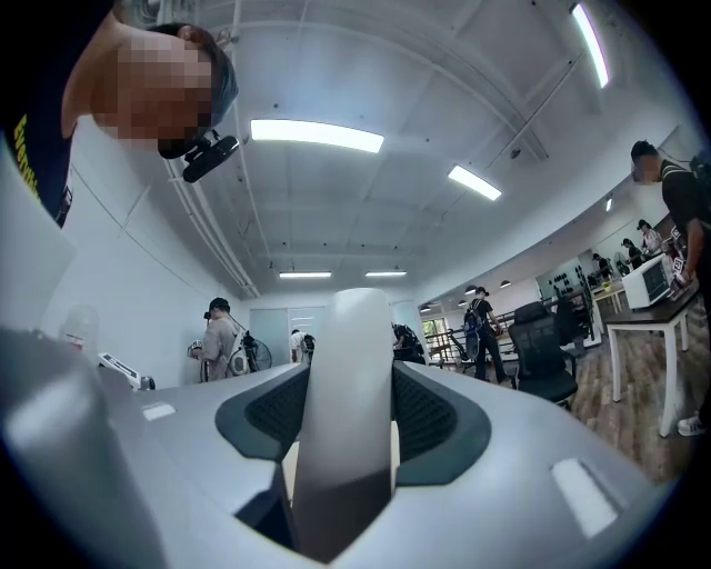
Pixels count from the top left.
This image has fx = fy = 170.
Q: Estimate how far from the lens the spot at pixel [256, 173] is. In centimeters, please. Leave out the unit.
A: 214.7
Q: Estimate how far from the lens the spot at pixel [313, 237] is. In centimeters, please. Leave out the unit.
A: 393.9
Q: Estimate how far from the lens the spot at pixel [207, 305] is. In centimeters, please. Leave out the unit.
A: 245.4
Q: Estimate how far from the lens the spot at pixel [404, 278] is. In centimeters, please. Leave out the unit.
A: 598.4
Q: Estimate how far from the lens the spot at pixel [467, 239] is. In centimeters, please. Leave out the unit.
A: 380.2
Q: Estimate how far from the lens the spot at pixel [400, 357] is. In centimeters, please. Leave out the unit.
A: 204.5
